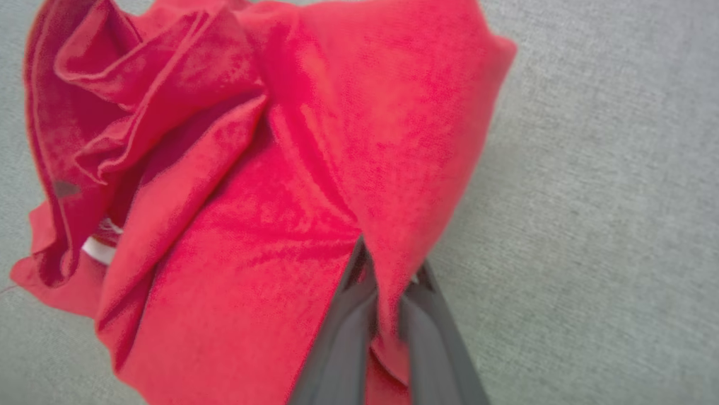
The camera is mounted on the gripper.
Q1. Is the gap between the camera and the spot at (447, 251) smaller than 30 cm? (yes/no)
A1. yes

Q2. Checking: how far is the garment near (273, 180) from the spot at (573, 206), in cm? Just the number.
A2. 12.5

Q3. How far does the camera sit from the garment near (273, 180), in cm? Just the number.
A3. 14.0

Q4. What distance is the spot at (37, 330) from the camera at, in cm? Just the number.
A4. 18.4

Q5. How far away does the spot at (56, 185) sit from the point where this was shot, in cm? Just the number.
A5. 13.5

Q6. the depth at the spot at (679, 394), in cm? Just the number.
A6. 11.8

